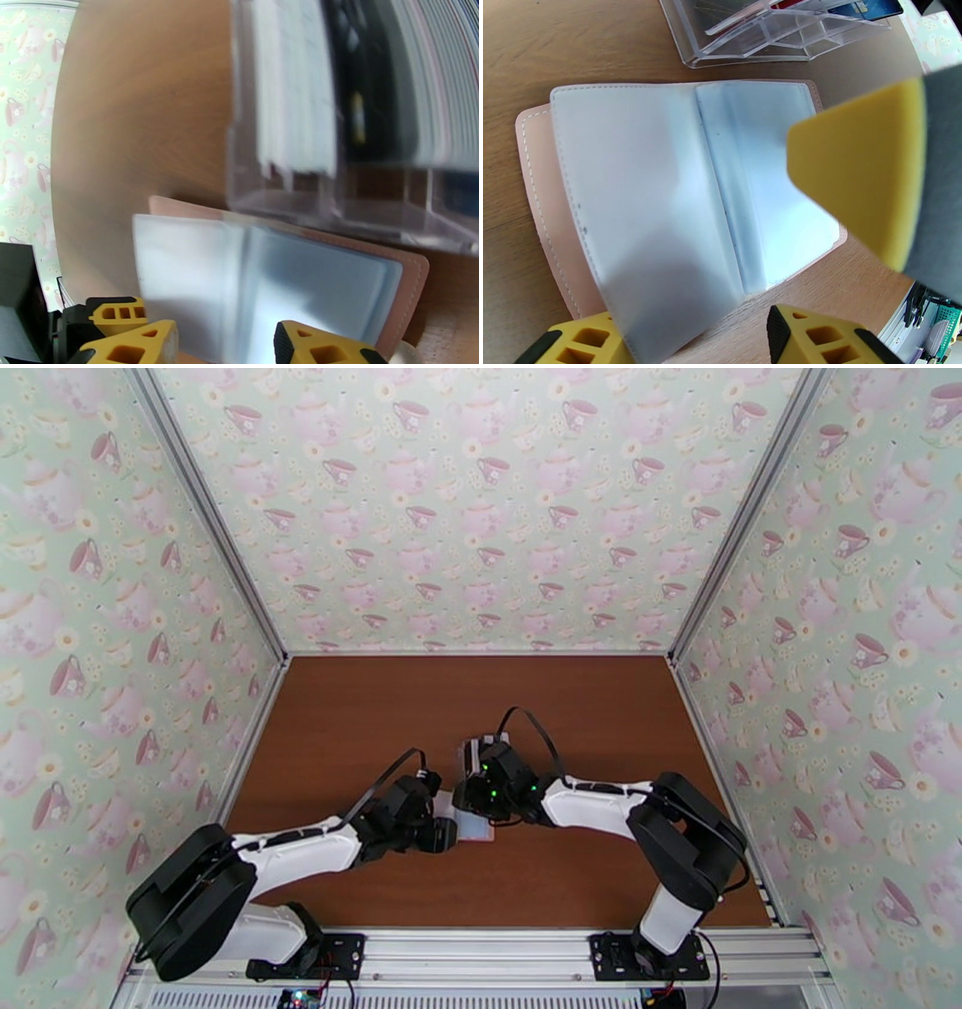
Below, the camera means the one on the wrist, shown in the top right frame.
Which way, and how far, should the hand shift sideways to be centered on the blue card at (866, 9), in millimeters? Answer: 82 mm right, roughly.
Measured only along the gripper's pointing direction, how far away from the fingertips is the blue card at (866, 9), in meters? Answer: Around 0.063 m forward.
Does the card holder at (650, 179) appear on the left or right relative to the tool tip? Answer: Easy: left.
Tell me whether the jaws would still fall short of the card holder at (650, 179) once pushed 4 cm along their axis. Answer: No.
